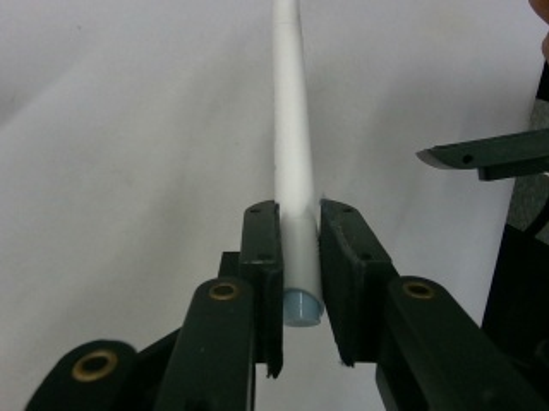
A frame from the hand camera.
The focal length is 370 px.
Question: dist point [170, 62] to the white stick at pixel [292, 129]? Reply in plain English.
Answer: I get 14.6 cm.

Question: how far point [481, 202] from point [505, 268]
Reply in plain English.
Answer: It comes to 4.1 cm.

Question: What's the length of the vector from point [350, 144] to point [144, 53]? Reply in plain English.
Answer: ~13.4 cm

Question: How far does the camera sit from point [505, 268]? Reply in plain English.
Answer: Looks like 21.9 cm.

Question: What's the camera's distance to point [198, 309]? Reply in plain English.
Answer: Approximately 6.4 cm.

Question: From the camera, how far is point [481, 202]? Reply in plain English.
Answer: Roughly 22.0 cm.

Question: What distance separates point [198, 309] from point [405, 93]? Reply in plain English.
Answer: That's roughly 22.8 cm.

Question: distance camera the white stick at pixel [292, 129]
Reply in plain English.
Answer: Close to 10.8 cm.

